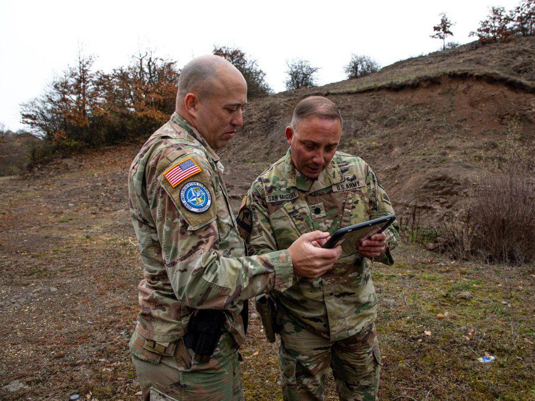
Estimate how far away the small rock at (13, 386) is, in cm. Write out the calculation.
Opposite edges: (2, 389), (24, 383)
True span ≈ 19.0 cm
Span in the image = √((24 − 2)² + (389 − 383)²) = 23 px
Focal length ≈ 370 px
Distance = focal length × true span / span in the image = 370 × 19.0 / 23 = 305.7 cm
